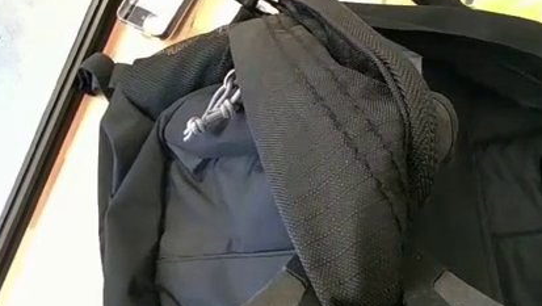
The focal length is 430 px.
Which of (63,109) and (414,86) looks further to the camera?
(63,109)

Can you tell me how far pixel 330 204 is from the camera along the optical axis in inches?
3.34

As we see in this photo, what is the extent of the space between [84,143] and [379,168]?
47.1 centimetres

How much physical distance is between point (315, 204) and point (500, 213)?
0.849ft

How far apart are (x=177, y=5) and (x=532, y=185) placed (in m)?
0.38

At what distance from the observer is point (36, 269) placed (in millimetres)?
494

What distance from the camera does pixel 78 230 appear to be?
481 mm

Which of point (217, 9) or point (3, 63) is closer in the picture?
point (217, 9)

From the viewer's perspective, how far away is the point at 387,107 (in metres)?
0.10

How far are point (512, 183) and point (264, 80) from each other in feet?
0.83

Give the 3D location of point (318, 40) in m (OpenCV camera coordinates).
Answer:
(0.014, -0.032, 0.122)

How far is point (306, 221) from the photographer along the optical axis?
0.09 m

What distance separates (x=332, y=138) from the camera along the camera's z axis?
0.09 meters

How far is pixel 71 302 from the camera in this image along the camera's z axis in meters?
0.47

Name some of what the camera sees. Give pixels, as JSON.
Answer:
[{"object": "broad black webbed band", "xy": [348, 223]}]

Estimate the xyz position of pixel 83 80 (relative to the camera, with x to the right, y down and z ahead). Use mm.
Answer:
(-205, -79, 489)

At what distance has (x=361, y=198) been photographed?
0.08 m

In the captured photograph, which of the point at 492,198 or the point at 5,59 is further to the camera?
the point at 5,59
